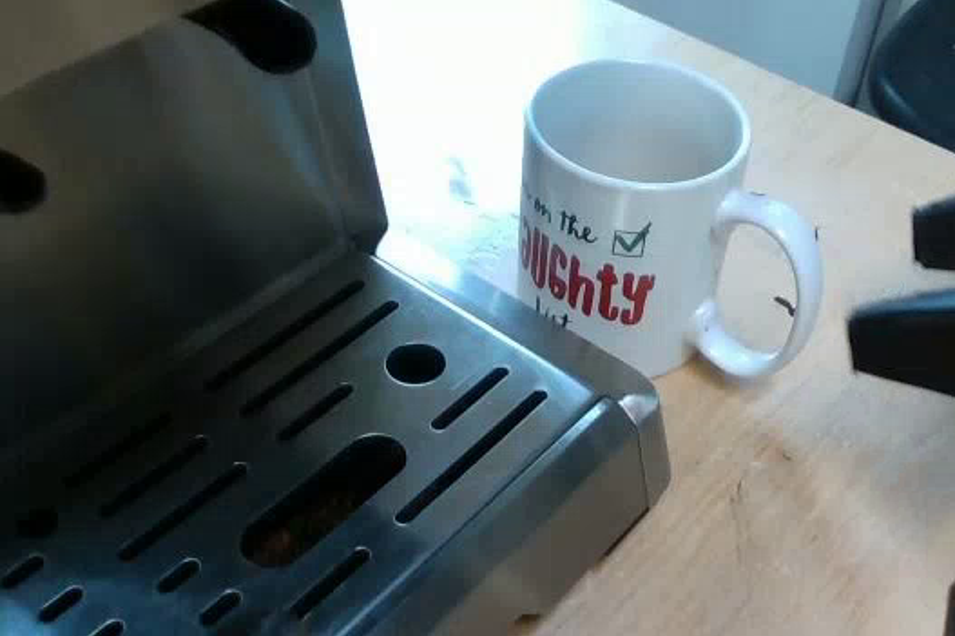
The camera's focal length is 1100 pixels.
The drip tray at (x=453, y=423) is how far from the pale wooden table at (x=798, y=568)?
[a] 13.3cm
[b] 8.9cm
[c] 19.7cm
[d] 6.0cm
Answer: a
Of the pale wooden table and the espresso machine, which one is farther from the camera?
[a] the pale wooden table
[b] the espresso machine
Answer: a
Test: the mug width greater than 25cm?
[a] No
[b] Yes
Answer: a
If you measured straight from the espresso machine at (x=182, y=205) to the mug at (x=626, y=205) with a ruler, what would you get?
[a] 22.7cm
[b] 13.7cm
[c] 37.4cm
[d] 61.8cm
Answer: b
